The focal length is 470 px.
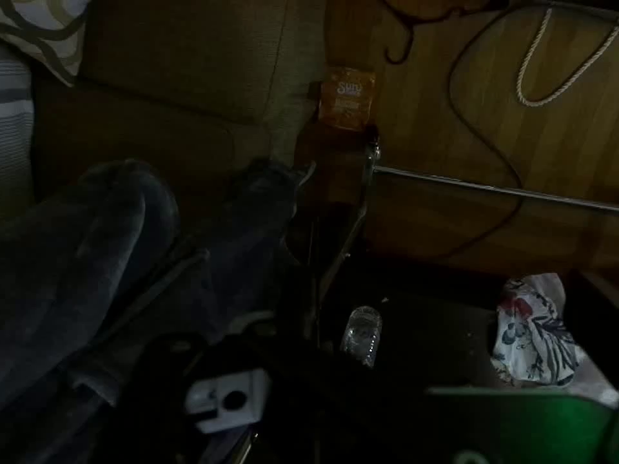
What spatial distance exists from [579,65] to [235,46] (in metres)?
0.80

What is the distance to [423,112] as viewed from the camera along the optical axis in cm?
119.7

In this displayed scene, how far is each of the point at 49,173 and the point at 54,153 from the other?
0.04 meters

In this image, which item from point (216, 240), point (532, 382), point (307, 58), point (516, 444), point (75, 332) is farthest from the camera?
point (307, 58)

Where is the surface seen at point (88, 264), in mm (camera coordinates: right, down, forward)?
(-163, 24, 367)

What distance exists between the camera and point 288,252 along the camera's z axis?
71.4cm

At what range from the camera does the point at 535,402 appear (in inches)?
3.60

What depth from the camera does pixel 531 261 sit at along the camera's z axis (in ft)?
4.04

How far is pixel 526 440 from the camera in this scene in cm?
8.2

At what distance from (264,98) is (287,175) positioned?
24.8 cm

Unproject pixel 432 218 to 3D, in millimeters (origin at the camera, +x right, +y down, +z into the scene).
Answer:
(336, -36, 1268)

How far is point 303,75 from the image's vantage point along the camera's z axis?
1056mm

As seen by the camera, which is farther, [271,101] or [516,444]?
[271,101]

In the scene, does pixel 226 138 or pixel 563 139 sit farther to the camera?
pixel 563 139

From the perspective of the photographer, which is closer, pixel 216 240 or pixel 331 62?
pixel 216 240

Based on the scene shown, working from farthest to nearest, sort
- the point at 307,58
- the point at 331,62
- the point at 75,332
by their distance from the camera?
the point at 331,62 → the point at 307,58 → the point at 75,332

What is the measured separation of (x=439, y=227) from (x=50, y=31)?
3.132ft

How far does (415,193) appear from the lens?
125.5cm

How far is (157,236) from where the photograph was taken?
1.411 feet

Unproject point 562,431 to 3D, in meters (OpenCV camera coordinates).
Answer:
(0.046, 0.037, 0.083)

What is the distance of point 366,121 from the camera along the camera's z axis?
1.24m

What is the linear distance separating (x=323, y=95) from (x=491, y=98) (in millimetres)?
425

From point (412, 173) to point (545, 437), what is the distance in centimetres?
111.2
